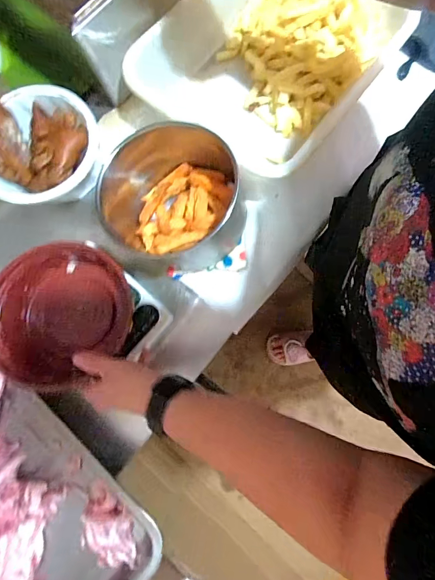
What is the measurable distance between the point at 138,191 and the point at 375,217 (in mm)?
396

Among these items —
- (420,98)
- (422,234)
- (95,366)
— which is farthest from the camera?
(420,98)

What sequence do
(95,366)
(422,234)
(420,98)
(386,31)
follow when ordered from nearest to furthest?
(422,234) → (95,366) → (386,31) → (420,98)

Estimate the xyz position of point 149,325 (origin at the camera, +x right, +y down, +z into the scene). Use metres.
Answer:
(-0.089, 0.044, 0.504)

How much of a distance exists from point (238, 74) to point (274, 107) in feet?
0.35

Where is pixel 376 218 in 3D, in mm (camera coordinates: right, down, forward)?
(113, -51, 230)

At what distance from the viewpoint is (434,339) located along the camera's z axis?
0.18 m

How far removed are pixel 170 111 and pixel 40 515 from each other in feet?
1.88

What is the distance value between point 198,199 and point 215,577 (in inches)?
45.92

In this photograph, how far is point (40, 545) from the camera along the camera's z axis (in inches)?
19.61

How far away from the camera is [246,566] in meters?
1.20

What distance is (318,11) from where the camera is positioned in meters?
0.47

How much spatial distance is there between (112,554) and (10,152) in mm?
527

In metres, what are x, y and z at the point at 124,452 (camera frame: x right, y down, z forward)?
(-0.122, 0.217, 0.534)

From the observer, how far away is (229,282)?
1.716 feet

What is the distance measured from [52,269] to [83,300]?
2.22 inches

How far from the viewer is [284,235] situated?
0.53 meters

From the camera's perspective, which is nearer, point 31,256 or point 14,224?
point 31,256

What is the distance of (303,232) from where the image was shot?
53.2 centimetres

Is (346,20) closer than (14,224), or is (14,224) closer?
(346,20)

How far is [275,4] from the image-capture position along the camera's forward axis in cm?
51.4

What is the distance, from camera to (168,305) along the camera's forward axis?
51.1 cm

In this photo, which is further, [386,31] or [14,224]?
[14,224]
